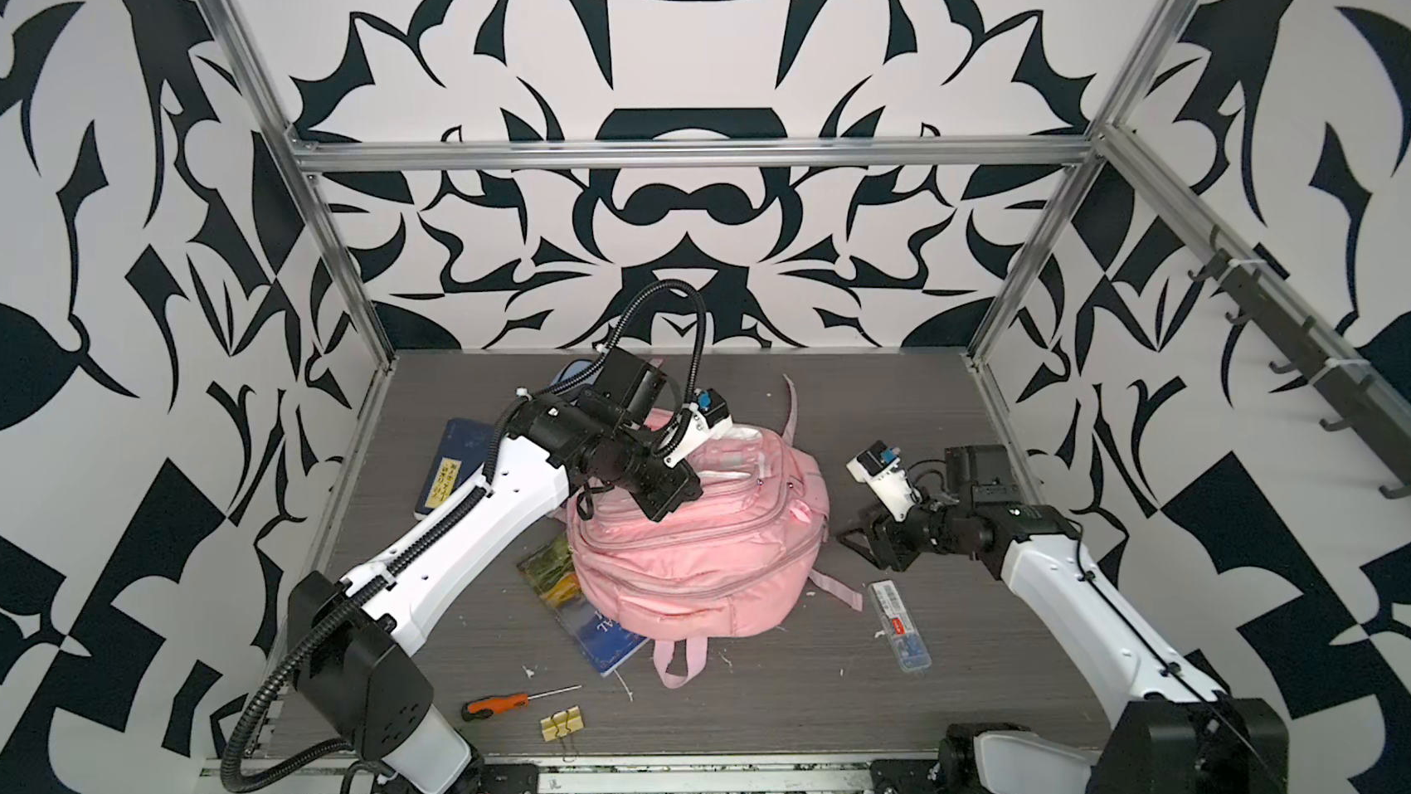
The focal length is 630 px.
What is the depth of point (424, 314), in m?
1.217
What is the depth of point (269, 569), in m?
0.924
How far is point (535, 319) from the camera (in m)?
1.236
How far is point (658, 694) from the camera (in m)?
0.841
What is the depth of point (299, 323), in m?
1.009
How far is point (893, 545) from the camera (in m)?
0.745
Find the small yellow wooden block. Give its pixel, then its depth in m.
(555, 726), 0.788 m
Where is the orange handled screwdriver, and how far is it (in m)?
(475, 709), 0.798 m
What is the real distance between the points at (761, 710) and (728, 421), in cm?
40.4
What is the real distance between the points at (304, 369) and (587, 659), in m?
0.651
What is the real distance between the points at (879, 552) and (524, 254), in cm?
77.1
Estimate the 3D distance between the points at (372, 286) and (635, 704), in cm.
86.3
